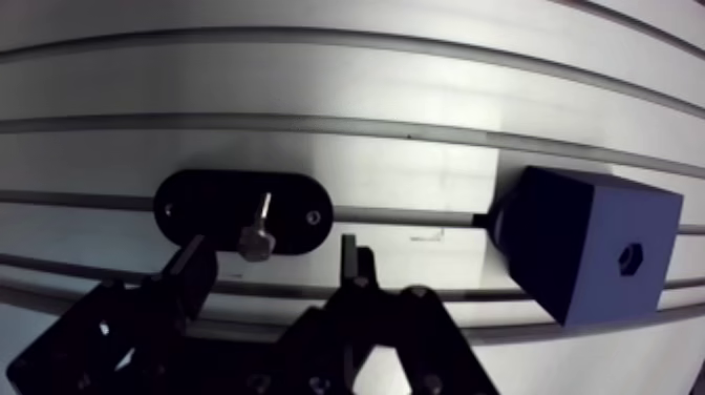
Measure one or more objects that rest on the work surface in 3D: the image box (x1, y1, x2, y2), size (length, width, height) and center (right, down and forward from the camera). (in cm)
blue box: [495, 167, 683, 326], [9.1, 7.6, 7.0], [13.5, 2.2, 20.7] cm

